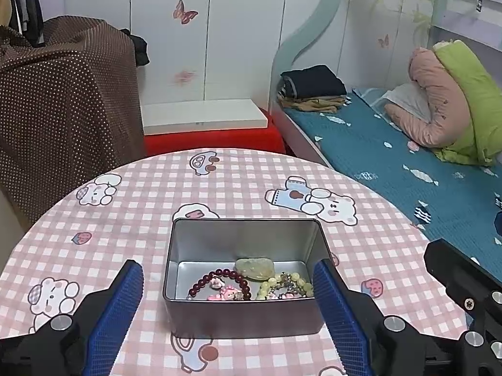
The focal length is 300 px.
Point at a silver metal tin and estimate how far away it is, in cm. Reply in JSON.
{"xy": [243, 320], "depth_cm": 22.9}
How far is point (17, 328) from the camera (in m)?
0.228
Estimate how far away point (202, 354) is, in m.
0.240
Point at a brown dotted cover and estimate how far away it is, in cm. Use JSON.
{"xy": [50, 106], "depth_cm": 72.7}
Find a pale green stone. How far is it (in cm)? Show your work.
Position in the image: (253, 268)
Opposite edges: (235, 270), (274, 269)
Size in the image = sqrt((274 - 235)^2 + (270 - 269)^2) = 39 px
True size: about 4.1 cm
Distance from the camera = focal length * true size / size in the image = 300 * 4.1 / 39 = 31.5 cm
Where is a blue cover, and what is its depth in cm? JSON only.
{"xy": [446, 183], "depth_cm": 101.0}
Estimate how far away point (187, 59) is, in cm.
147.4
